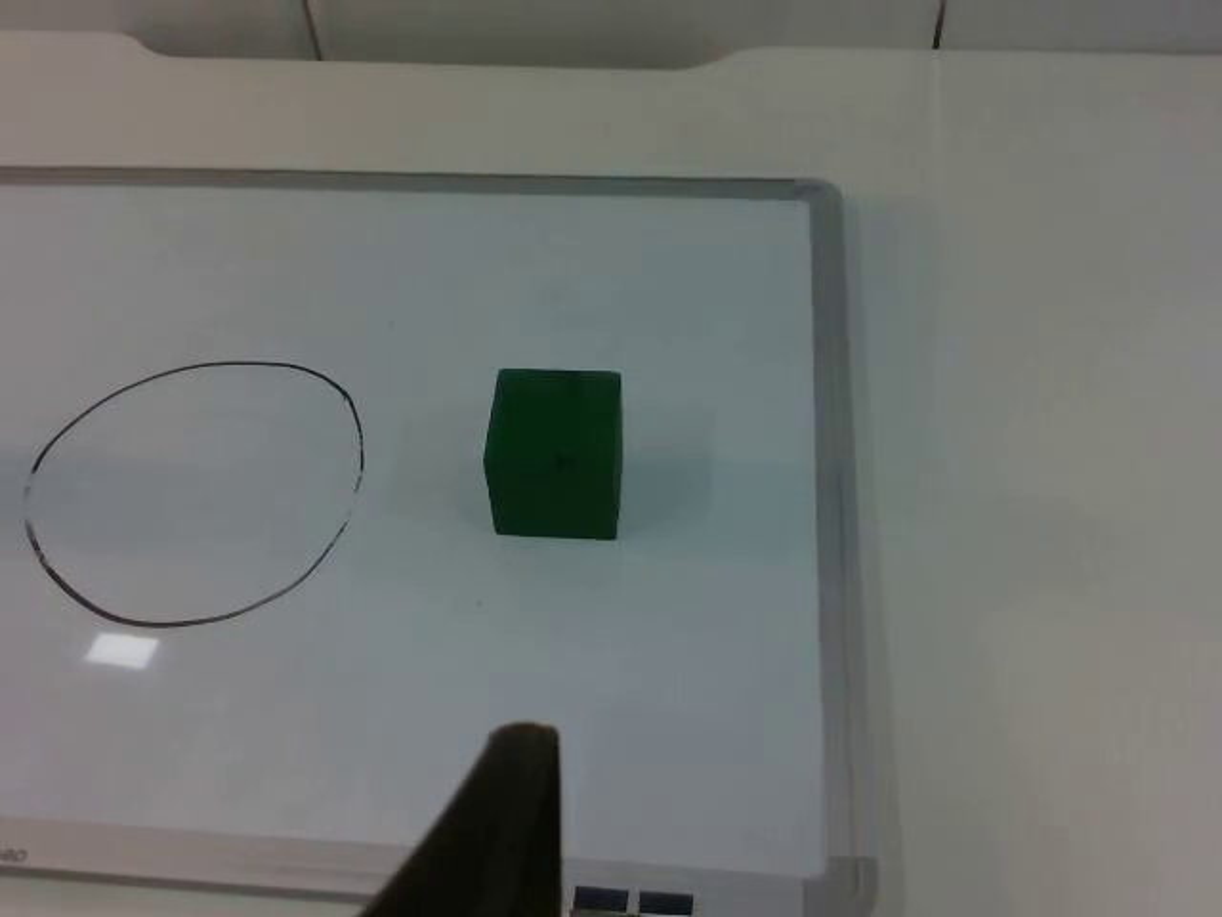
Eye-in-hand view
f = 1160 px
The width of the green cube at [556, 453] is 51 mm.
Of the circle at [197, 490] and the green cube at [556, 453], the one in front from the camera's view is the green cube.
